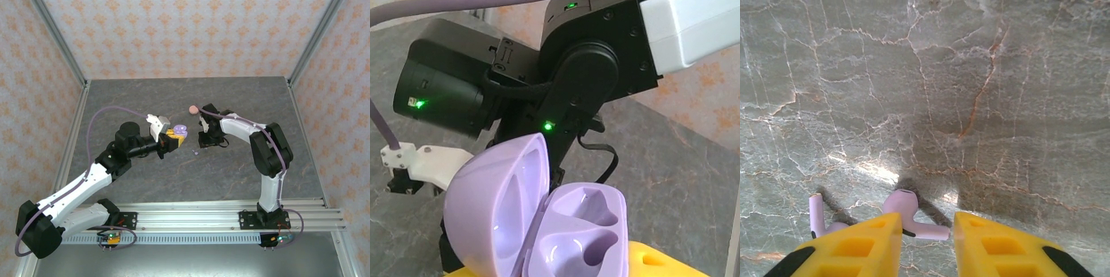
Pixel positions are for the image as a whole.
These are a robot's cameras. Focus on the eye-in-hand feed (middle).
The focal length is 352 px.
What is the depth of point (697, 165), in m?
0.60
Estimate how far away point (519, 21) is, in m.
0.83
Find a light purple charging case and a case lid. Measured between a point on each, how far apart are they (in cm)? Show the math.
Light purple charging case: at (580, 254), depth ≈ 7.6 cm
Case lid: at (499, 206), depth ≈ 6.8 cm
Gap across the image ≈ 2.0 cm
Depth gap = 7.6 - 6.8 = 0.8 cm
Total distance = sqrt(gap across the image^2 + depth gap^2) = sqrt(2.0^2 + 0.8^2) = 2.2 cm
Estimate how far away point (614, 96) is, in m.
0.21
